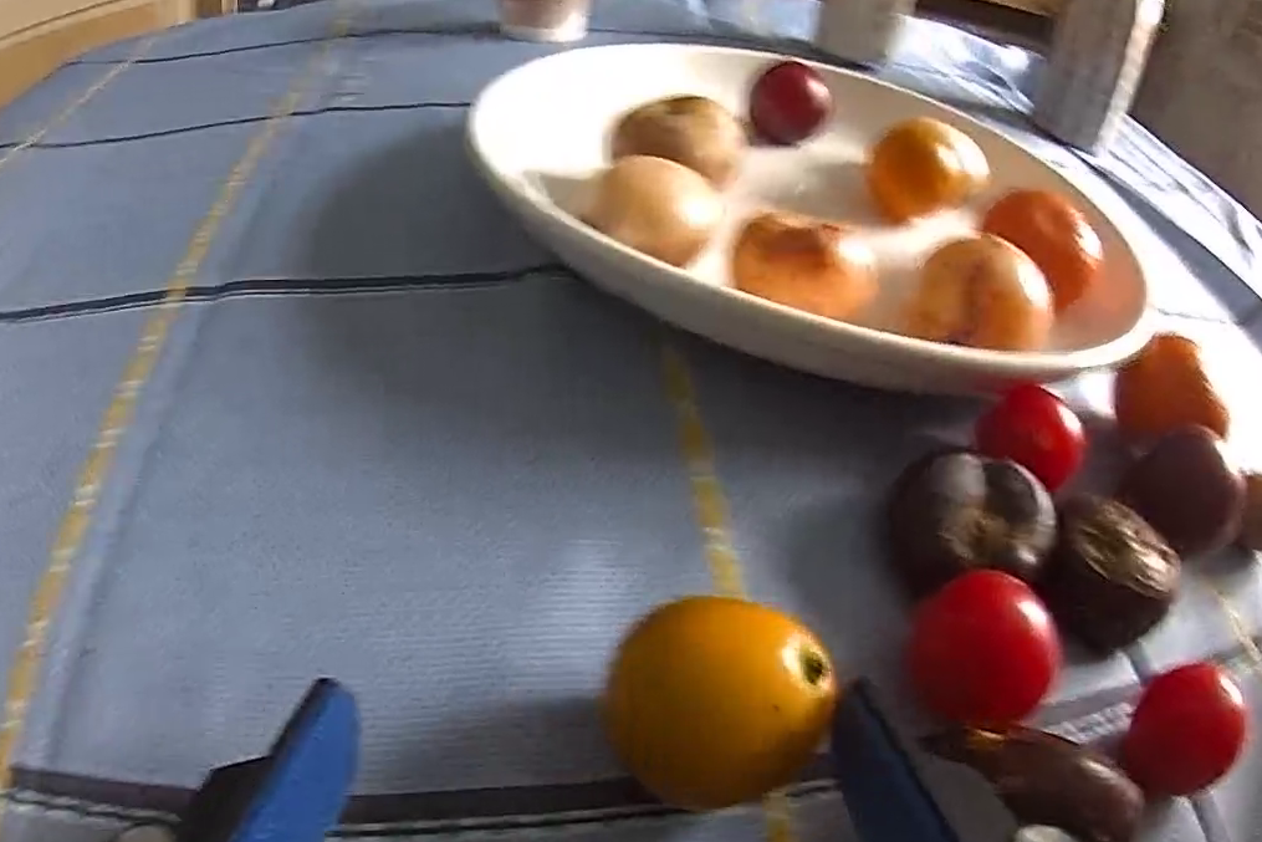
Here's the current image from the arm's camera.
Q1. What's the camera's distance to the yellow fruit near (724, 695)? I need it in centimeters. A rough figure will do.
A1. 10 centimeters.

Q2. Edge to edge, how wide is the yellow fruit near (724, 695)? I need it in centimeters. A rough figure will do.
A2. 3 centimeters.

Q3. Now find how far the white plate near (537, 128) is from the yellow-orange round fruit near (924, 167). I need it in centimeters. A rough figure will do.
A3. 15 centimeters.

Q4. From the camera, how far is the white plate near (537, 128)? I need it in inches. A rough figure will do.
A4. 10 inches.

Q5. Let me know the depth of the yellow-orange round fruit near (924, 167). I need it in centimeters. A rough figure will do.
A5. 25 centimeters.

